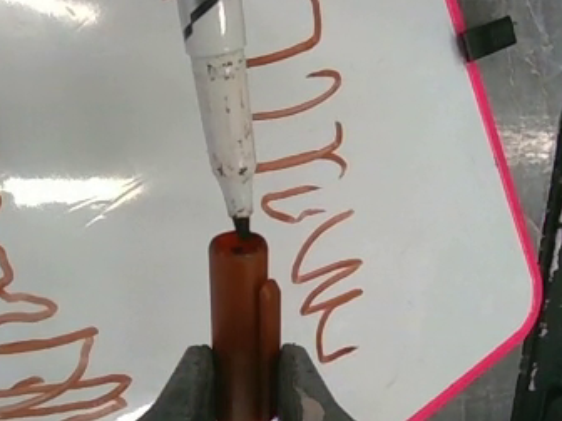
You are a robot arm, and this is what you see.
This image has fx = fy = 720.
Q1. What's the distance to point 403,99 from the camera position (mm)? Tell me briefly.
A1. The depth of point 403,99 is 312 mm.

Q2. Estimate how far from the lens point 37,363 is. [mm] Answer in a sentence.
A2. From where the picture was taken, point 37,363 is about 239 mm away.

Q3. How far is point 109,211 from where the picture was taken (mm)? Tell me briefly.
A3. Point 109,211 sits 250 mm from the camera.

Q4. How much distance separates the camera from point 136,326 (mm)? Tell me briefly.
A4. The camera depth at point 136,326 is 257 mm.

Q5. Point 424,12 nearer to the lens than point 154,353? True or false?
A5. false

